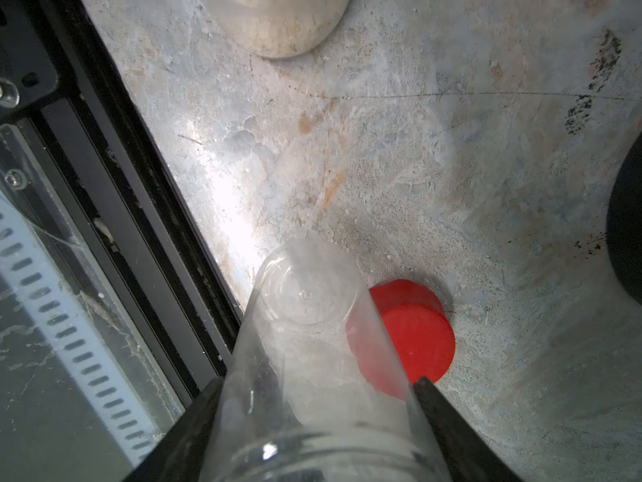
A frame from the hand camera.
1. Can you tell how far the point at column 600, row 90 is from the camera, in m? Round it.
Close to 0.18 m.
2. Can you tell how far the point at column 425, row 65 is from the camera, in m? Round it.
Close to 0.17 m.
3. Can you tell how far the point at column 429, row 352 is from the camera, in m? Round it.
Close to 0.19 m.
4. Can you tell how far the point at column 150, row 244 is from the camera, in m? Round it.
Close to 0.19 m.
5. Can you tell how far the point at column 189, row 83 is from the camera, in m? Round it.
Close to 0.17 m.
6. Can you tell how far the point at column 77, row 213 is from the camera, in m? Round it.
Close to 0.18 m.
